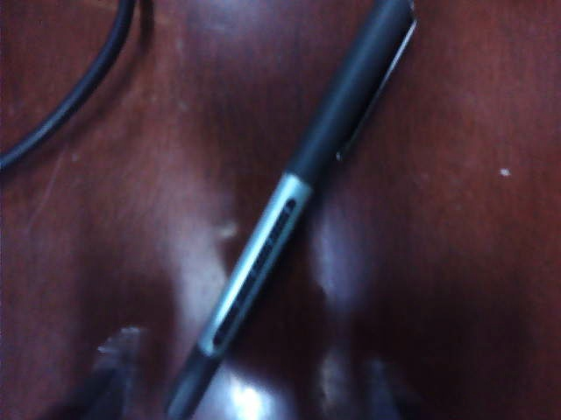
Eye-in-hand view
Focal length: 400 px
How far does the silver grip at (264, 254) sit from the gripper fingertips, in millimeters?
29
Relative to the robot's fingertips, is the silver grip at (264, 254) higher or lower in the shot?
higher
